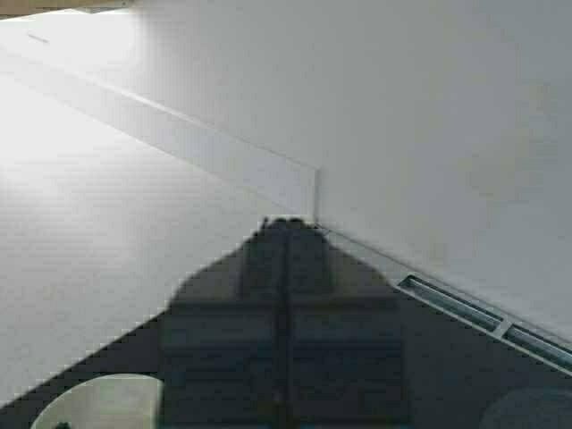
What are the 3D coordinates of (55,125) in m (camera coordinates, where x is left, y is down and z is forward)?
(0.583, -0.171, 1.307)

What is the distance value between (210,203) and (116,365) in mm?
399

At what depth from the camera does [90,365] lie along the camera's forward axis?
2.234 feet

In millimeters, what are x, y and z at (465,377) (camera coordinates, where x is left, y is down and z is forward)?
(-189, 218, 703)

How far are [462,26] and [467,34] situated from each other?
0.040ft

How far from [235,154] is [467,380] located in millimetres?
578

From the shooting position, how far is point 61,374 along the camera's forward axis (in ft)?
2.19

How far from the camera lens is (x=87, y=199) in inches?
40.15

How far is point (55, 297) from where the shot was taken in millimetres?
785

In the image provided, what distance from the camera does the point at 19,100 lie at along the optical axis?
4.724ft

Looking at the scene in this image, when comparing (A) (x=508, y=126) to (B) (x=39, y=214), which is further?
(B) (x=39, y=214)

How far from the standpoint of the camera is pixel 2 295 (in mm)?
786

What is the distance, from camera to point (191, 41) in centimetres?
103.6

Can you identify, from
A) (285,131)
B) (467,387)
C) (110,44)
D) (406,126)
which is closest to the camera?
(467,387)

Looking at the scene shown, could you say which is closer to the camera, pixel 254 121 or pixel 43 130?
pixel 254 121

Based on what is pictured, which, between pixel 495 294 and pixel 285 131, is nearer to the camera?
pixel 495 294

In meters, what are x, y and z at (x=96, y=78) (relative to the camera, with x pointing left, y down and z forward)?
(0.481, -0.274, 1.280)

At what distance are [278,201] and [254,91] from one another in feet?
0.65

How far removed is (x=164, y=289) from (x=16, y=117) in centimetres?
78.3

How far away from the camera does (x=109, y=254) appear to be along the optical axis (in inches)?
34.56

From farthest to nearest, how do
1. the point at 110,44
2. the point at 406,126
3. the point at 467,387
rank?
1. the point at 110,44
2. the point at 406,126
3. the point at 467,387

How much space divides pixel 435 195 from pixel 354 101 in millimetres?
184

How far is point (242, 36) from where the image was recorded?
952mm
